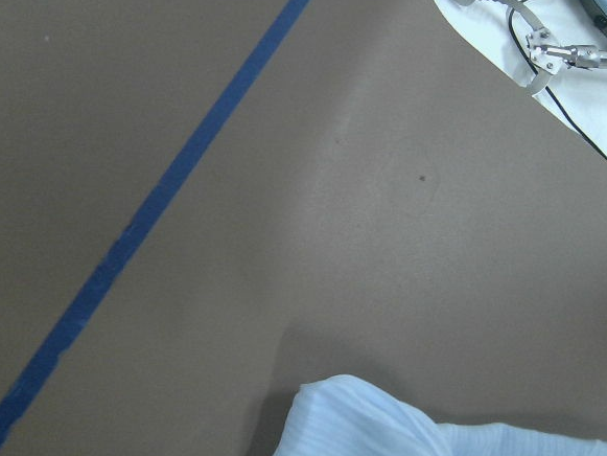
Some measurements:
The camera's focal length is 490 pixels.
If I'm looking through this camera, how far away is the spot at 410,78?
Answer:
Its depth is about 316 millimeters.
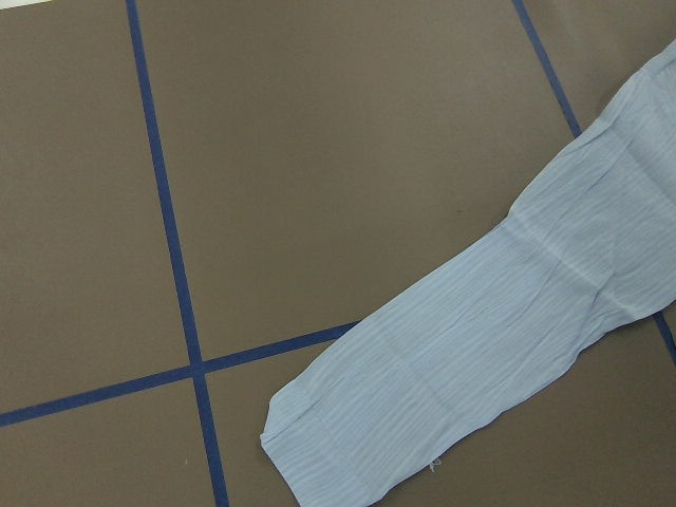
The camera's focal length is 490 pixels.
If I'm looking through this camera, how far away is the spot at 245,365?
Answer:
Its depth is about 405 millimeters.
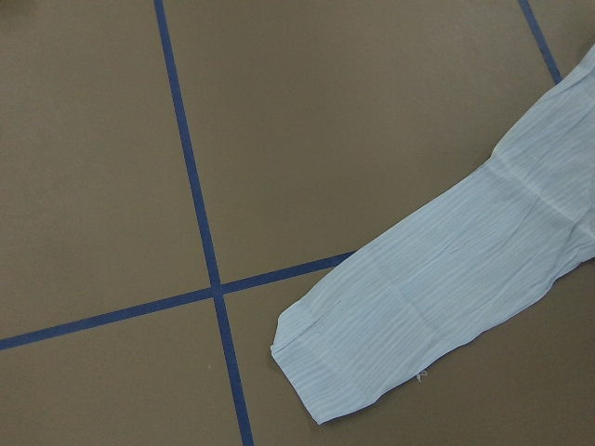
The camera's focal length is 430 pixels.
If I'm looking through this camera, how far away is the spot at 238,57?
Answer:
Its depth is about 475 millimeters.
